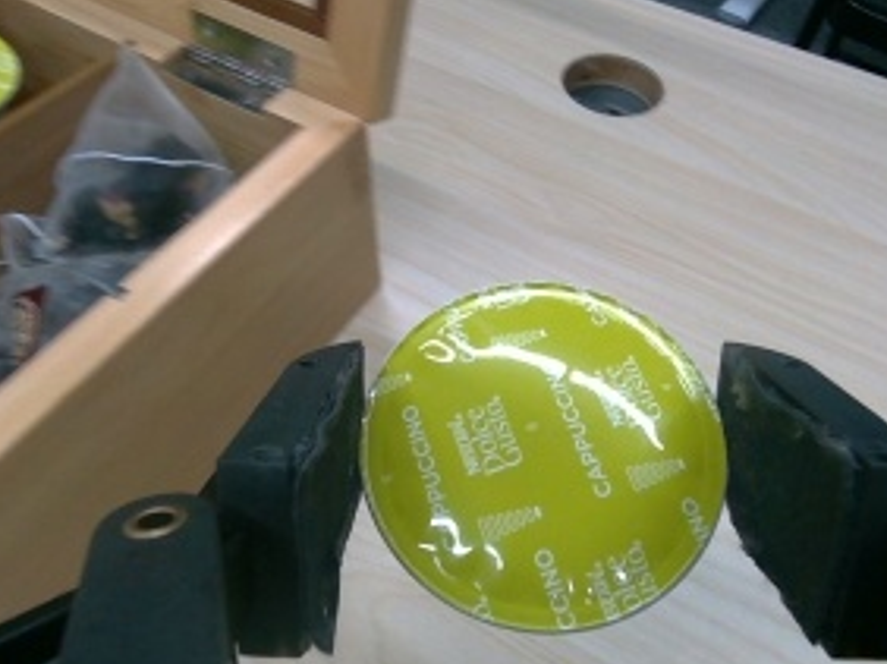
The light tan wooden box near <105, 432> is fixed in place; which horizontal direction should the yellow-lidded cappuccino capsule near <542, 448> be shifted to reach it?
left
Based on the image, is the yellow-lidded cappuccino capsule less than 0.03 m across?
nope
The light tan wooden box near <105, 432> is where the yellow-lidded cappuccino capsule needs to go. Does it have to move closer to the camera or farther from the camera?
farther
